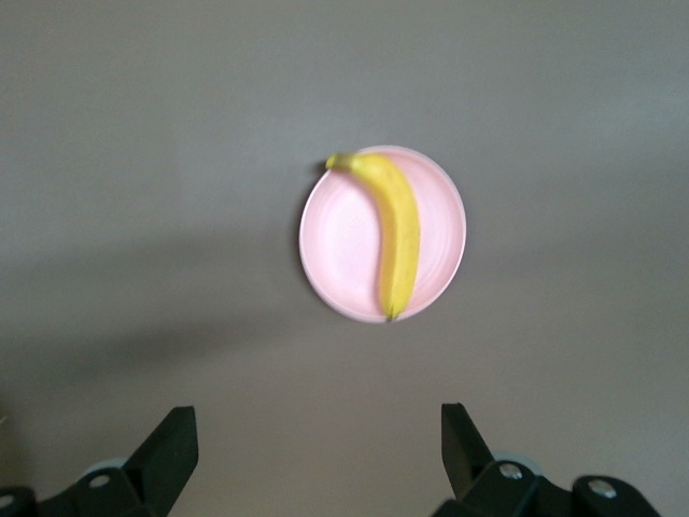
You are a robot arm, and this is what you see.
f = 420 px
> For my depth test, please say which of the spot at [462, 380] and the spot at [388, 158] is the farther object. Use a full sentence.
Of the spot at [462, 380] and the spot at [388, 158], the camera is farther from the spot at [462, 380].
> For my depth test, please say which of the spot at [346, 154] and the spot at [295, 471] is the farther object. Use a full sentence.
Of the spot at [346, 154] and the spot at [295, 471], the camera is farther from the spot at [295, 471].
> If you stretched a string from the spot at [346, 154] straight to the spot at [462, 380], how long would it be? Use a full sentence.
The distance separating the spot at [346, 154] and the spot at [462, 380] is roughly 33.3 centimetres.
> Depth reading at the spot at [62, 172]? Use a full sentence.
The spot at [62, 172] sits 41.6 centimetres from the camera.
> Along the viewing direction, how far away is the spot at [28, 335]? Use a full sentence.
In this image, the depth of the spot at [28, 335] is roughly 43.2 centimetres.
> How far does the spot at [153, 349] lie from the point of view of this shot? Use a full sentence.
The camera depth at the spot at [153, 349] is 46.1 centimetres.
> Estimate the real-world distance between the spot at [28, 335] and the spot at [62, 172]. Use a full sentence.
Measured point to point, the spot at [28, 335] and the spot at [62, 172] are 17.4 centimetres apart.
